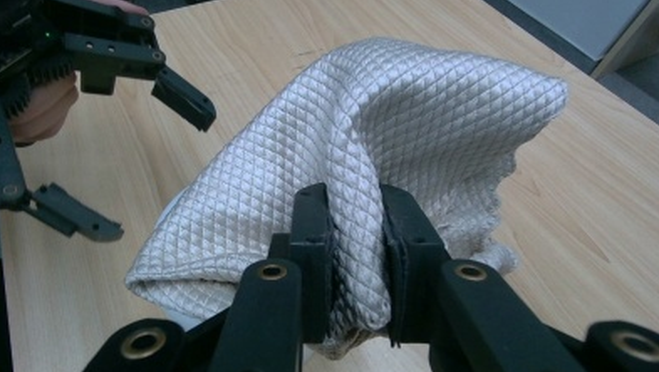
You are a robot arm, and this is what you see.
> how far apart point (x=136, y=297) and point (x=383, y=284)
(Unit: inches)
Approx. 9.1 inches.
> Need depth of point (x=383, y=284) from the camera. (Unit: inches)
Approx. 3.2 inches.
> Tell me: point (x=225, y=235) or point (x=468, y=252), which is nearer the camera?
Point (x=225, y=235).
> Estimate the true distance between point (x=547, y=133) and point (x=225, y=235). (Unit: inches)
Approx. 14.6 inches.
